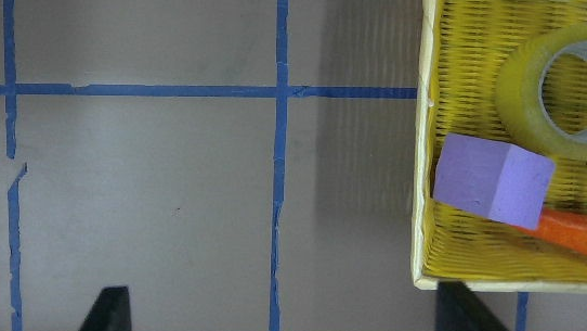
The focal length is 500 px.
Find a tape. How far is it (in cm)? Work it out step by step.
Pixel: (525, 117)
Edges: (541, 35), (541, 153)
Size in the image = 153 − 35 = 118 px
Actual size ≈ 9.6 cm
Depth = focal length × actual size / size in the image = 500 × 9.6 / 118 = 40.7 cm
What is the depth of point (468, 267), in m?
0.408
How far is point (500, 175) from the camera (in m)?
0.374
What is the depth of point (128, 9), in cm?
44.6
